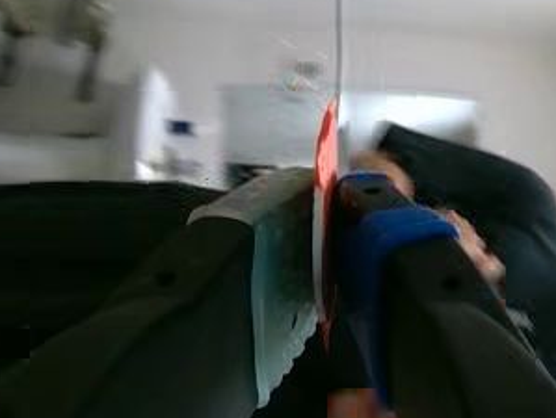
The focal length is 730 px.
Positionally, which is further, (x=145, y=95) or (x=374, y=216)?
(x=145, y=95)

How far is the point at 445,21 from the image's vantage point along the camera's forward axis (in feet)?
7.452

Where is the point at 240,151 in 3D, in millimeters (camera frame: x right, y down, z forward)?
(-120, -199, 2542)

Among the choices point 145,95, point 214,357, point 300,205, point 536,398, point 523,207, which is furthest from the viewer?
point 145,95

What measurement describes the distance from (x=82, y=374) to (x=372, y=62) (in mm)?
2431

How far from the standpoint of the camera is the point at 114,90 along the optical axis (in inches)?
95.34

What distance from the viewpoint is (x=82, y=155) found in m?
2.213

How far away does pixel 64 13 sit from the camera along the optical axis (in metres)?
1.884

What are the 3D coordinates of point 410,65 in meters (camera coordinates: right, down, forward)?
(0.448, -0.487, 2.423)

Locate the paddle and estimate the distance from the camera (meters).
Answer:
[335, 13], 2.282 meters

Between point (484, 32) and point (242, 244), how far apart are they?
7.922ft

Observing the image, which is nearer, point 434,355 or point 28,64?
point 434,355

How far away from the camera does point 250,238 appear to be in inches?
3.96

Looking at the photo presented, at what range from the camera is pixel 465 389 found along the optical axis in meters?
0.070

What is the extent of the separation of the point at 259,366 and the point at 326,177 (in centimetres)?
3.2

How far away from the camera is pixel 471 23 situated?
2.272 m

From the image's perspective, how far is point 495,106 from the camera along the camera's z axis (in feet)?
7.932

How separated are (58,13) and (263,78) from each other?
29.28 inches
